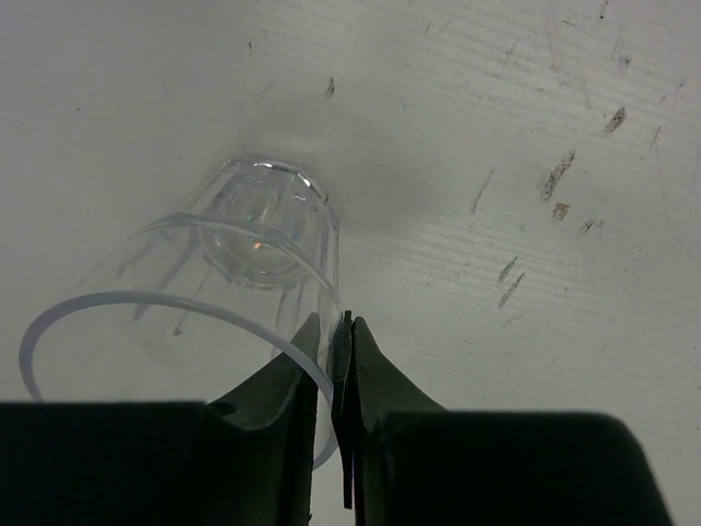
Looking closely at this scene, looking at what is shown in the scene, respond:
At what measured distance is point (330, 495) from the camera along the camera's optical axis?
272 millimetres

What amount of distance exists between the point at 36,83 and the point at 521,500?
21.6 centimetres

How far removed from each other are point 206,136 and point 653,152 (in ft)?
0.572

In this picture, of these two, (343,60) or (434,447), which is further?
(343,60)

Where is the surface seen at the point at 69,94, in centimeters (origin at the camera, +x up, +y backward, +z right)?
(6.9, -16.9, -11.6)

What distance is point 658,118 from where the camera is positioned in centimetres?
15.5

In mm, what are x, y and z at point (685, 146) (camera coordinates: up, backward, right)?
(45, -158, 123)

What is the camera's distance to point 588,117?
0.514 ft

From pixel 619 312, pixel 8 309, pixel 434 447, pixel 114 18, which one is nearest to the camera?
pixel 434 447

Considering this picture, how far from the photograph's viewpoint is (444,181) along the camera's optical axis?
172mm

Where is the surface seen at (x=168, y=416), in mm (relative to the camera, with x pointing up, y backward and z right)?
(-12, -34, -15)

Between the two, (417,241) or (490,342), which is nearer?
(417,241)

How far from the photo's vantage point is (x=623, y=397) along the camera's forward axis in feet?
0.705

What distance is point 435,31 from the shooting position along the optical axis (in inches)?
5.84

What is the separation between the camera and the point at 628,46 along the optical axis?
0.145m

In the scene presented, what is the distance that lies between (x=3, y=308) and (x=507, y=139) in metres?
0.262

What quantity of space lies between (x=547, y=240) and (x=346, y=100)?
101 millimetres

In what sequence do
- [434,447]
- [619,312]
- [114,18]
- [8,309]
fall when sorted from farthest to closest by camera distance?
1. [8,309]
2. [619,312]
3. [114,18]
4. [434,447]

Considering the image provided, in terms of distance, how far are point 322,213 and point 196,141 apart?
59 mm

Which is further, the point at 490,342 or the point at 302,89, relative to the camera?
the point at 490,342

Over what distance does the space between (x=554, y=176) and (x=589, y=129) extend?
0.020 meters

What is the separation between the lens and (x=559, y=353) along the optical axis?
0.206m

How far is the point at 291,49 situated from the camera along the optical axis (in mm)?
155
